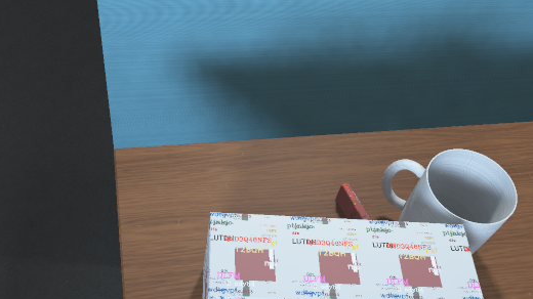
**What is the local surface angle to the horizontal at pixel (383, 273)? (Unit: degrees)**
~0°

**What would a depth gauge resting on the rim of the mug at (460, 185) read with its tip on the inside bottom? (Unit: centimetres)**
~9 centimetres

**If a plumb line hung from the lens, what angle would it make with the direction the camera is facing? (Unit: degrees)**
~40°

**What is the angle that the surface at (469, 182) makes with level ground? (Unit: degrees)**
~89°

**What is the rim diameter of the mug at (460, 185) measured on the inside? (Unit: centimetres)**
~8 centimetres

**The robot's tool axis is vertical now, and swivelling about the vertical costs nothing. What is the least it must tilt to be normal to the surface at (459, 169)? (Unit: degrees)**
~89°

